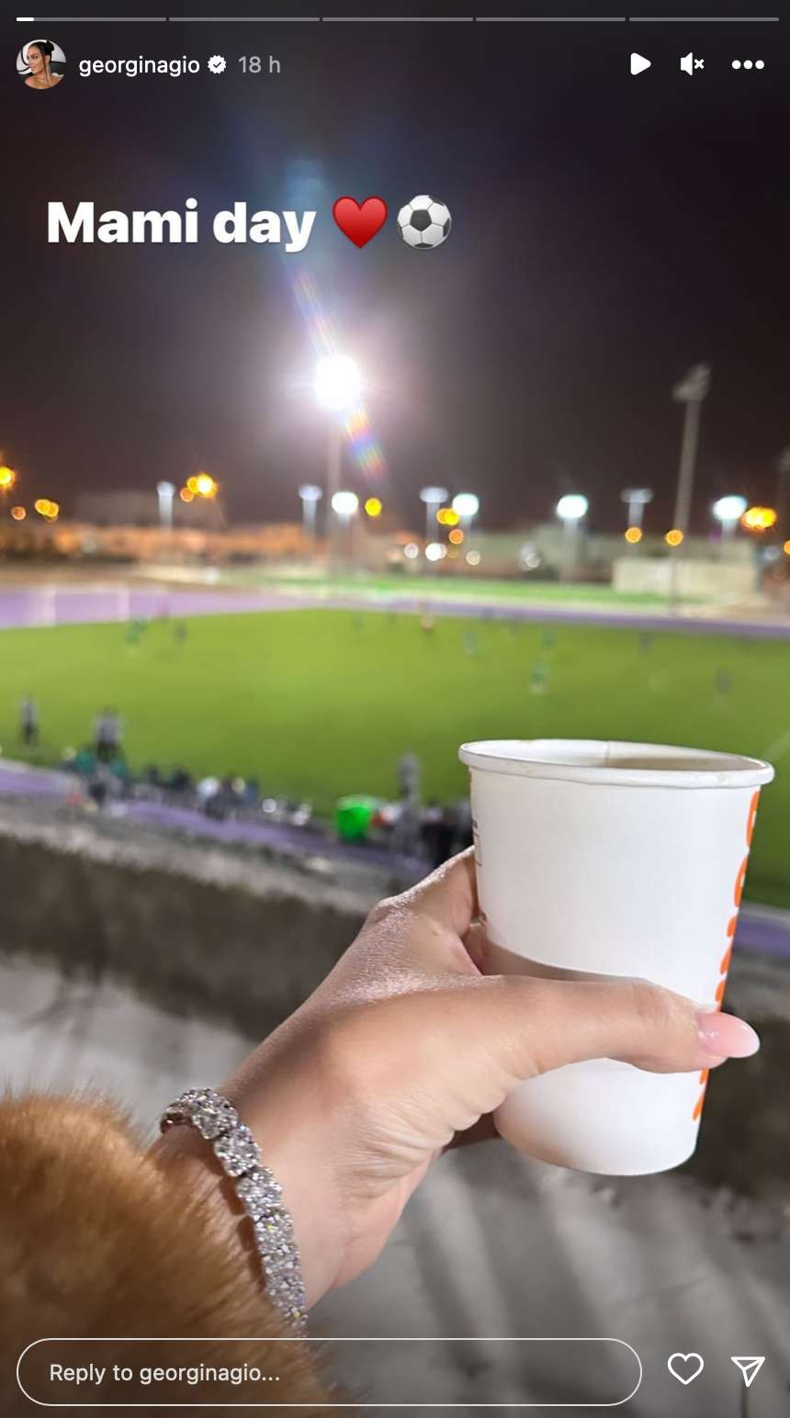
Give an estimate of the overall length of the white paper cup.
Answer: 10.0 cm.
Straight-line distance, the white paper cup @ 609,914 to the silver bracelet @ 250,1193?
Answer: 10.7 cm.
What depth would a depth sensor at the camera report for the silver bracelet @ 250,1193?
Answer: 25.2 cm.
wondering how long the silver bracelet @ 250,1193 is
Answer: 6.1 cm.
